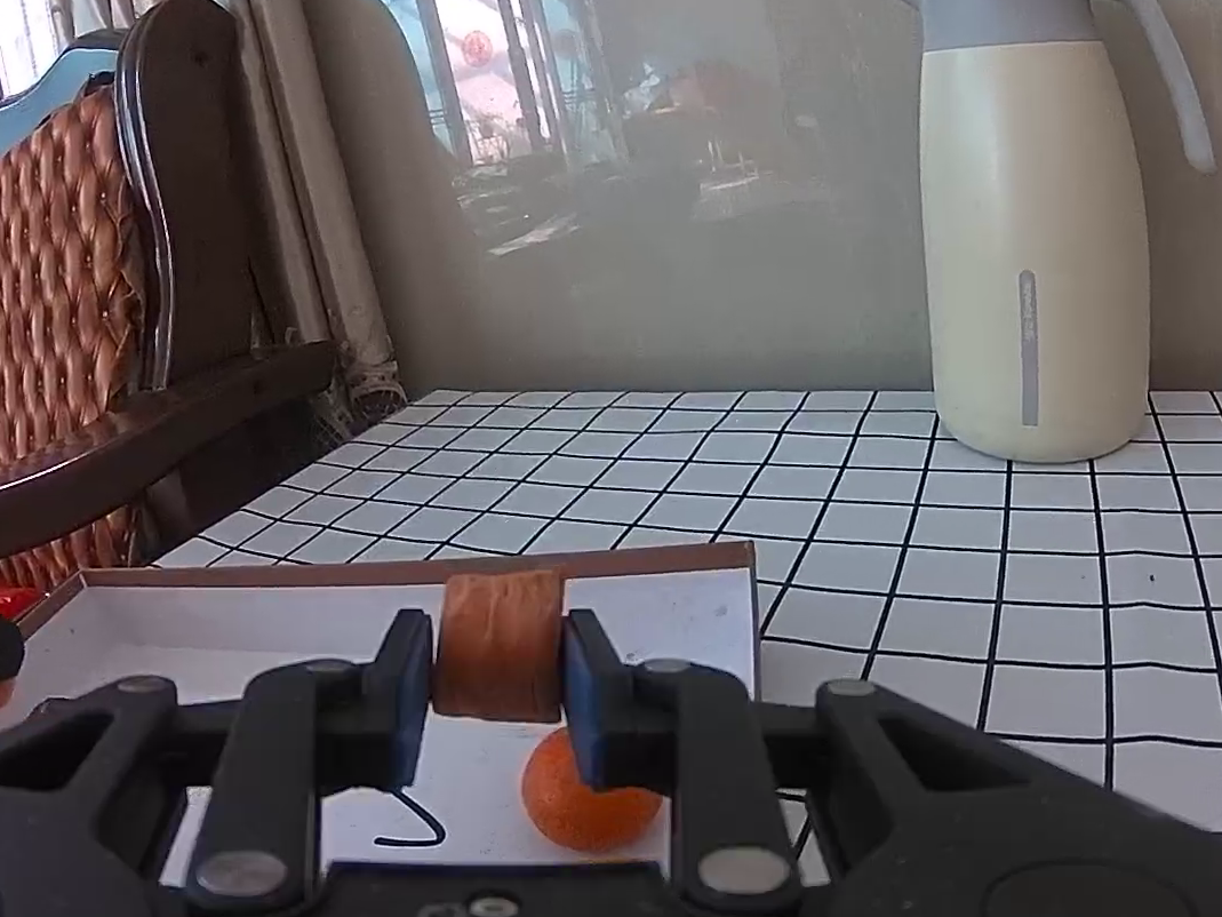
If y grows downward from the top of the photo, does the cream jug have a smaller y than the brown date?
A. yes
B. no
-> A
Splitting the image with a vertical line between the brown date and the cream jug, is the cream jug in the left or right part?
A. left
B. right
-> B
If this image were shown on a transparent display and viewed from its back, is the brown date to the right or left of the cream jug?
A. right
B. left
-> A
Of the statements the cream jug is nearer or the brown date is nearer, regarding closeness to the lens, which one holds?
A. the brown date is nearer
B. the cream jug is nearer
-> A
Measuring distance in pixels from the image's bottom edge, which of the cream jug or the brown date is farther?
A. the cream jug
B. the brown date
-> A
Which fits the blank to make this false, farther from or closer to: 'the brown date is ___ the camera than the cream jug'?
A. farther from
B. closer to
-> A
